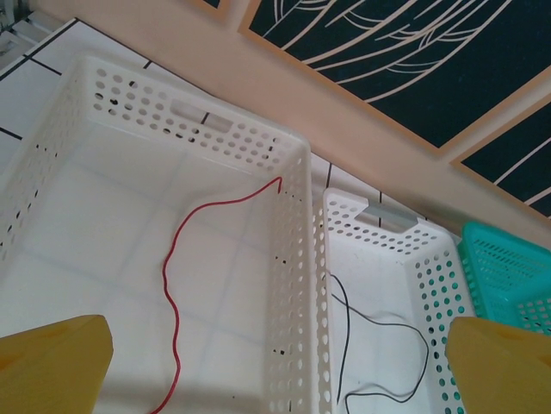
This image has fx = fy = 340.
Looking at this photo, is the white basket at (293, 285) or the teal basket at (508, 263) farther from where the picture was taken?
the teal basket
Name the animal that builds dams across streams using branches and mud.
The beaver
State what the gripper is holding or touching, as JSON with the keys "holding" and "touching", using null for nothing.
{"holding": null, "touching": null}
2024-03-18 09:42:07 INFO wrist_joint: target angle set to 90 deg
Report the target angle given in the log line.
The wrist joint's target angle was set to 90 degrees.
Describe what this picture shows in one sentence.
Two yellow gripper fingers frame a view of plastic baskets on a white tiled surface, with a red wire in one white basket and black wires in another.
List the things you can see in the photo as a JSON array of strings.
["large white basket", "smaller white basket", "teal basket", "red wire", "black wires", "yellow gripper fingers", "white tiled surface", "dark panels with pale curved lines"]
